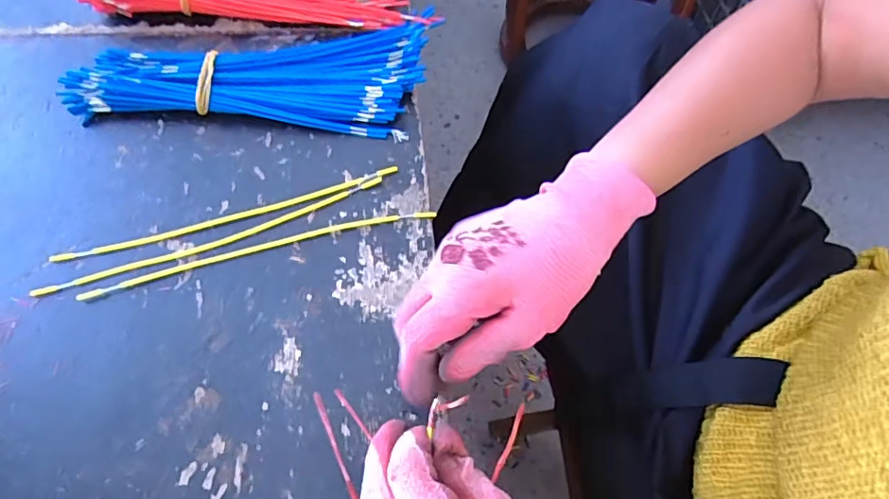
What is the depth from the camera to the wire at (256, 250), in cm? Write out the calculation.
Opposite edges: (76, 295), (429, 211)
Real size across the view ~ 23.9 cm
Size in pixels = sqrt((429 - 76)**2 + (295 - 211)**2) = 363 px
Focal length ~ 550 px
Depth = focal length * real size / size in pixels = 550 * 23.9 / 363 = 36.2 cm
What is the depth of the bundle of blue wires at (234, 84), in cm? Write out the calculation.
Opposite edges: (60, 101), (424, 68)
Real size across the view ~ 27.7 cm
Size in pixels = sqrt((424 - 60)**2 + (101 - 68)**2) = 365 px
Depth = focal length * real size / size in pixels = 550 * 27.7 / 365 = 41.7 cm
